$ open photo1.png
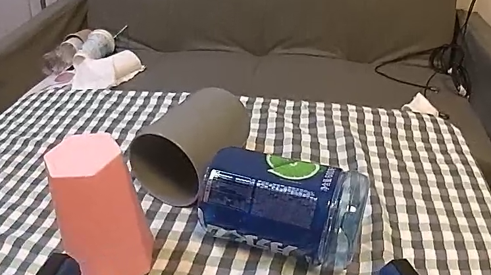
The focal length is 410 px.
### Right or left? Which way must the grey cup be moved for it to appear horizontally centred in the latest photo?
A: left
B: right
B: right

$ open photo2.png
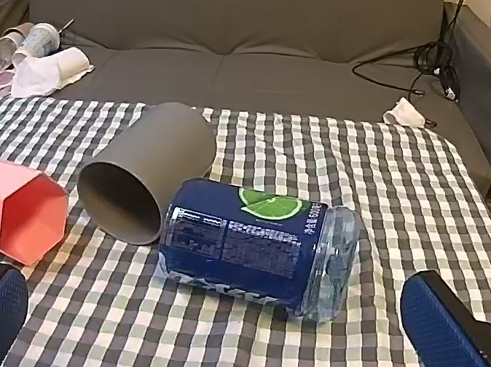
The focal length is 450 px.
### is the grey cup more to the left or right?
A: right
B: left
B: left

